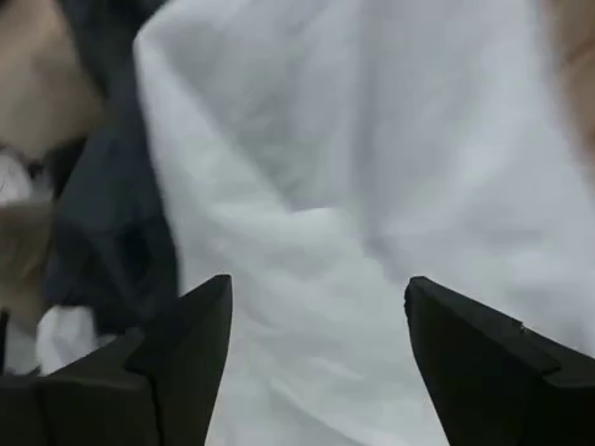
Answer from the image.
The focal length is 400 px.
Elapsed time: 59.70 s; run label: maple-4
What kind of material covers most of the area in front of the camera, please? Creased fabric
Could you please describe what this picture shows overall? A large piece of pale, creased fabric fills most of the view, with darker and brownish material along the left side. Two black gripper fingers reach in from the bottom of the picture. The image is somewhat blurry.
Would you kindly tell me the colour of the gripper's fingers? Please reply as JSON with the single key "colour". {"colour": "black"}
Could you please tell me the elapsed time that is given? 59.70 s
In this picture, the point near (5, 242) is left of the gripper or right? left
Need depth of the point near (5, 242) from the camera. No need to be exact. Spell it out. thirty centimetres
